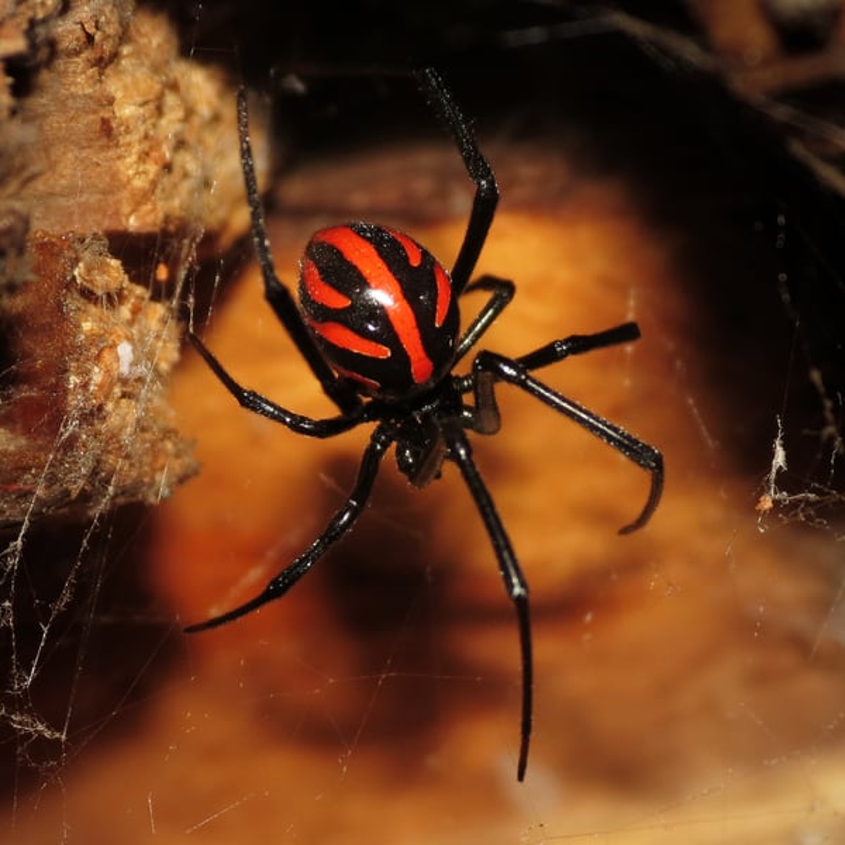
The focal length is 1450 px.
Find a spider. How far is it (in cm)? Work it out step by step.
Location: (411, 366)
Opposite edges: (242, 90), (524, 772)
Apparent size = √((524 - 242)² + (772 - 90)²) = 738 px
Physical size ≈ 3.9 cm
Distance from the camera = focal length × physical size / apparent size = 1450 × 3.9 / 738 = 7.7 cm
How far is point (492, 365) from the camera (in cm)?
7.8
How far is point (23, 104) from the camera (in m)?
0.061
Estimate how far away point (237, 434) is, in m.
0.082
